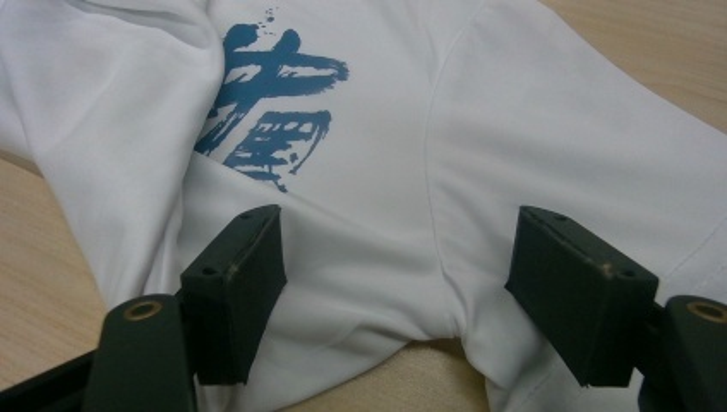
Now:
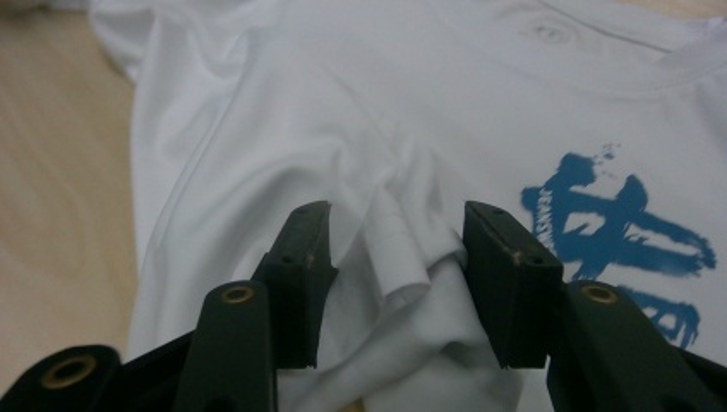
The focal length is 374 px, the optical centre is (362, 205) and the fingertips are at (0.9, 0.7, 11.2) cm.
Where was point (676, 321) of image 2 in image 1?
[312, 126]
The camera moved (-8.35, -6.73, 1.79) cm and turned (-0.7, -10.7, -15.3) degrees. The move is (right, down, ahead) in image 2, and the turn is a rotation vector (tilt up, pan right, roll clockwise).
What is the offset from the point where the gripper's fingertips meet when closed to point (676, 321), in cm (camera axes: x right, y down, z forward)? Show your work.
In image 1: (312, 126)
Lens distortion: small
Without the rotation = (312, 126) rotated by (0.7, 10.7, 15.3) degrees = (405, 120)
Disparity in x = 405 - 676 = -271 px
Pixels from centre = 405 - 362 = 43 px
Depth = (focal length · move right - pixels from centre · move ahead) / disparity = (374 · (-8.35) - 43 · 1.79) / (-271) = (-3122.9 - 76.97) / (-271) = -3199.87 / (-271) = 11.8 cm
Right of the camera = (x - centre x) · depth / focal length = (676 - 362) · 11.8 / 374 = 9.9 cm
Down from the camera = (y - centre y) · depth / focal length = (321 - 205) · 11.8 / 374 = 3.7 cm
From the fingertips = (right, down, depth) - fingertips = (9.9, 3.7, 11.8) - (0.9, 0.7, 11.2) = (9.0, 3.0, 0.6) cm
Between the fingers? no
